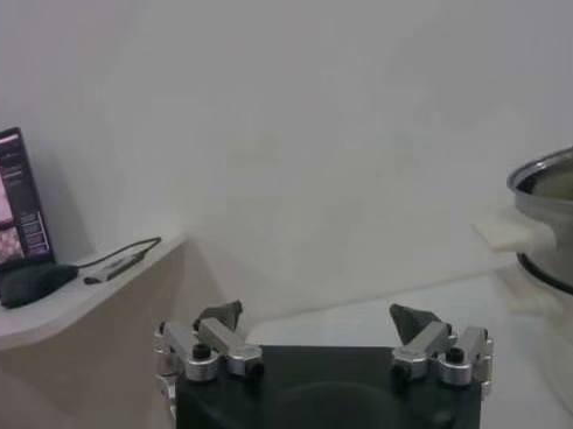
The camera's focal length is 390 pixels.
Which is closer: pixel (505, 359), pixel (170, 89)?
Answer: Pixel (505, 359).
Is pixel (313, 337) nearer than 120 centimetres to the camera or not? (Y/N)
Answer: Y.
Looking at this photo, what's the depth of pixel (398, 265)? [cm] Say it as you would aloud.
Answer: Sixty-six centimetres.
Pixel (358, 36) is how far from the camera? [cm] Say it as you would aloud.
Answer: Sixty-two centimetres.
